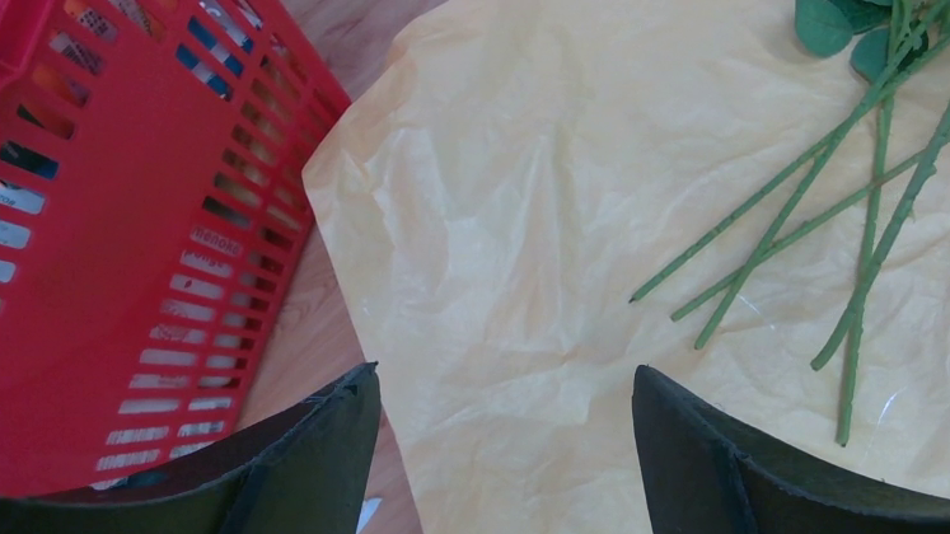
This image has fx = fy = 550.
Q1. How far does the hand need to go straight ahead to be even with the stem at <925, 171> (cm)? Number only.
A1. 17.2

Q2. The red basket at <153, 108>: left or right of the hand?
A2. left

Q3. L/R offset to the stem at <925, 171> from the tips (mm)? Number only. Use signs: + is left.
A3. -233

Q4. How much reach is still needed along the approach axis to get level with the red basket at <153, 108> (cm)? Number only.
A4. 15.9

